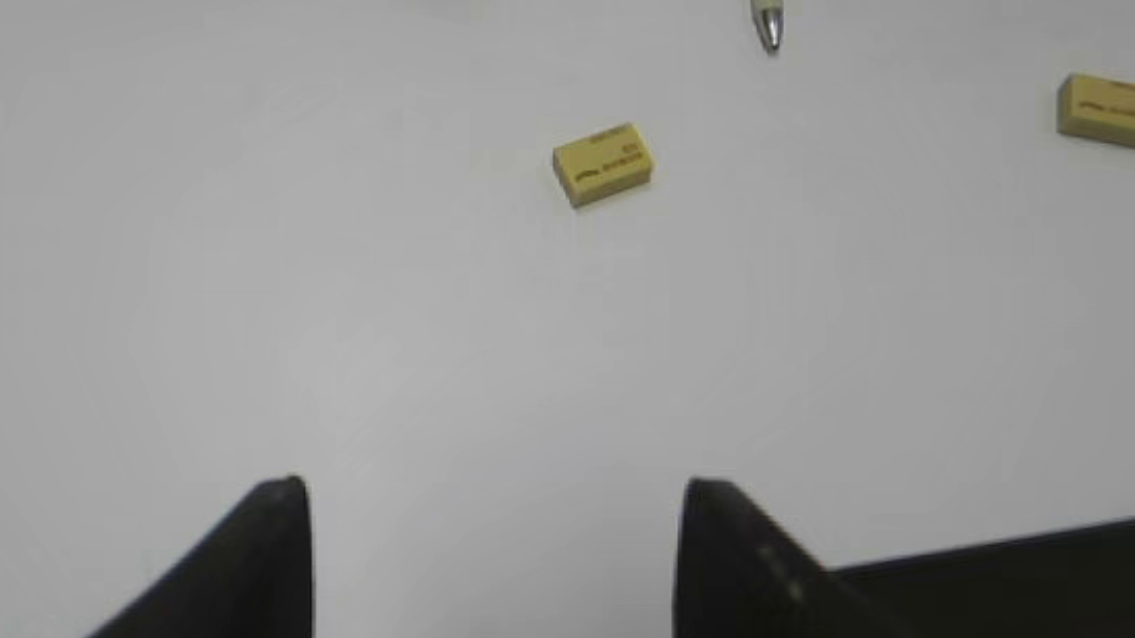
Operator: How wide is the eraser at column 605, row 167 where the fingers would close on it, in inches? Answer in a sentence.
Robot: For the eraser at column 605, row 167, the width is 0.9 in.
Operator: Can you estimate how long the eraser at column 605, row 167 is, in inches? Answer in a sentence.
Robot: The estimated length of the eraser at column 605, row 167 is 1.4 in.
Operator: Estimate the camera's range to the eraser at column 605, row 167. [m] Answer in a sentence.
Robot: The range from the camera to the eraser at column 605, row 167 is 0.370 m.
